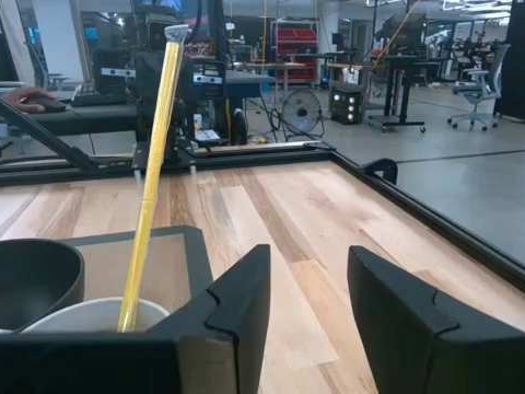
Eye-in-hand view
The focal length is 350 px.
- How much more must the gripper move forward for its fingers to be level with the white cup at x=92, y=316 (inches)?
- 2.6 inches.
- Left or right of the gripper: the white cup at x=92, y=316?
- Left.
- What planar move lines the claw up with the thin yellow stick at x=128, y=319, no forward motion (inches)?
- Left 3.5 inches; down 2.8 inches.
- From the camera, how far is the thin yellow stick at x=128, y=319 (inches)?
- 7.4 inches.
- vertical offset, wrist-cam image, gripper line to the white cup at x=92, y=316
Report lengths in inches.
- Down 3.1 inches.
